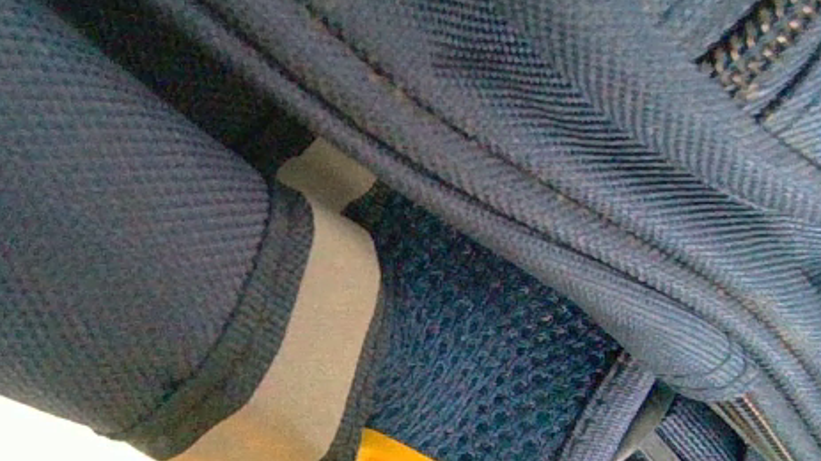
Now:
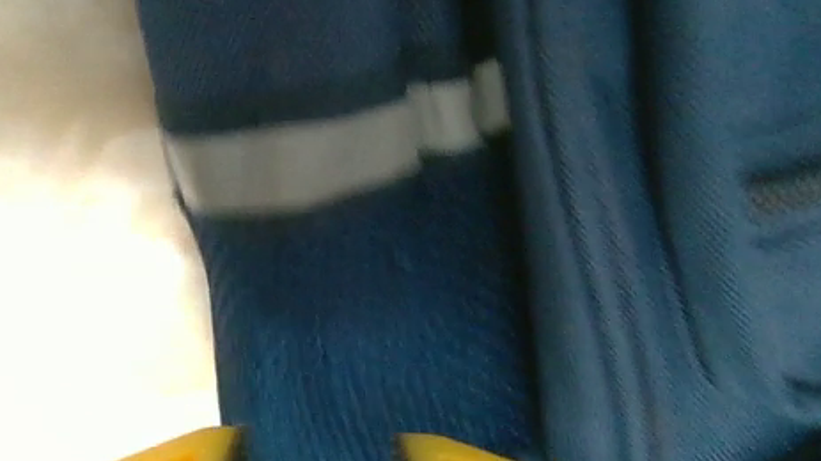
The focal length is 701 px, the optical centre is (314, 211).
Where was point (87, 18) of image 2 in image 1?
out of view
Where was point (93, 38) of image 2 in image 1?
out of view
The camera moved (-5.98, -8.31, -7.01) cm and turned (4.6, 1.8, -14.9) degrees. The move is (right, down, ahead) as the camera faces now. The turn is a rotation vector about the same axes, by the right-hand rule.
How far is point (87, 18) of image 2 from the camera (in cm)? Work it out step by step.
In image 1: out of view, so can't triangulate
Estimated depth ≈ 11.6 cm
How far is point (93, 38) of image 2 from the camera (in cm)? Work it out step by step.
In image 1: out of view, so can't triangulate
Estimated depth ≈ 11.7 cm
